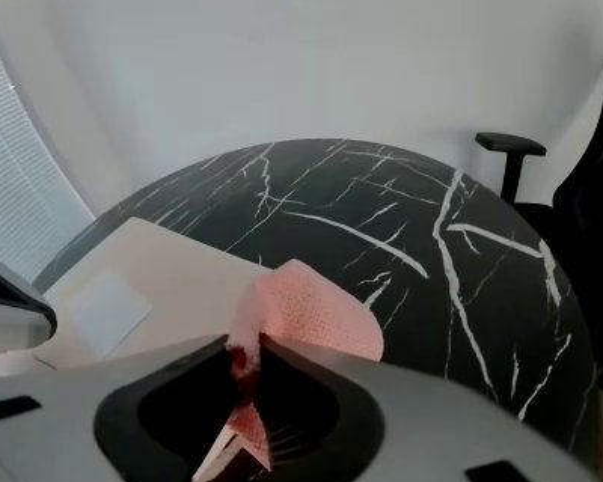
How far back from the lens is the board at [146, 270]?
About 16.0 cm.
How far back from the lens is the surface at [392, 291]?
About 19.0 cm.
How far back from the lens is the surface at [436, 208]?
About 25.0 cm.
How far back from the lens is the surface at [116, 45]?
About 49.5 cm.
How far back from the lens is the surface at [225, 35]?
About 49.9 cm.
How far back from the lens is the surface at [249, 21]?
About 47.1 cm.
